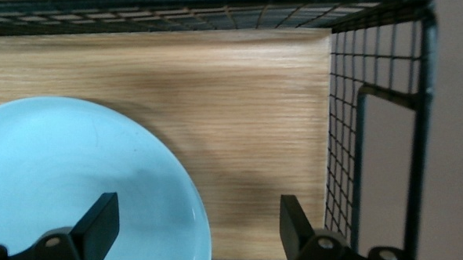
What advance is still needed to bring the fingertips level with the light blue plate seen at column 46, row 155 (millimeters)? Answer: ~35 mm
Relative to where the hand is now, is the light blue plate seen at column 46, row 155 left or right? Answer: Left
